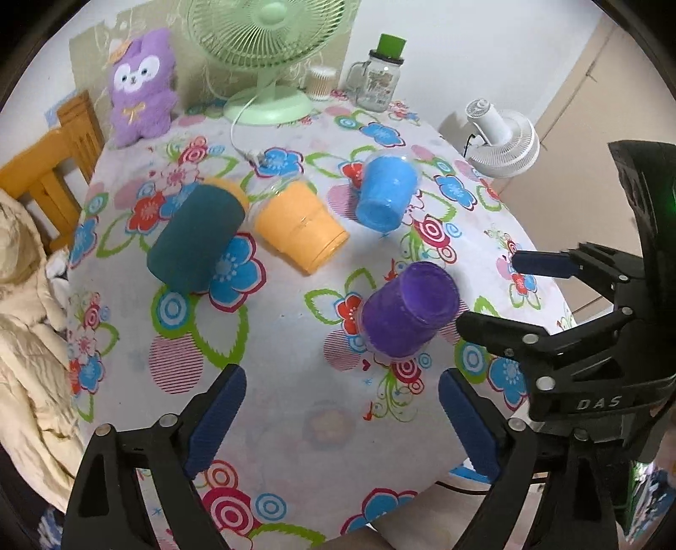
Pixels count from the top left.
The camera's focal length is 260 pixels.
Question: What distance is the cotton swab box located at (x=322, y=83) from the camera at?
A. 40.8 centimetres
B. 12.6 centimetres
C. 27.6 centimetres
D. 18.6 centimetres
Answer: A

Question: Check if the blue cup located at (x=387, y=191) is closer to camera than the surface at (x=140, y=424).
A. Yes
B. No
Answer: B

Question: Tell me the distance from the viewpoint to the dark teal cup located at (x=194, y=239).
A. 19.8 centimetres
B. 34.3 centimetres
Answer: A

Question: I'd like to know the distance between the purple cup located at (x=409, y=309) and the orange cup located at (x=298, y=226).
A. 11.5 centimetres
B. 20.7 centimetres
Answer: A

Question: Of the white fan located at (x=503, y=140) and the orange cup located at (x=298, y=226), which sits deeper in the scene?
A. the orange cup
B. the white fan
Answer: B

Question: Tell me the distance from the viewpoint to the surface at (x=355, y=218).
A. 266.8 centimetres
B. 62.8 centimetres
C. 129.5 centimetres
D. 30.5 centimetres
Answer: D

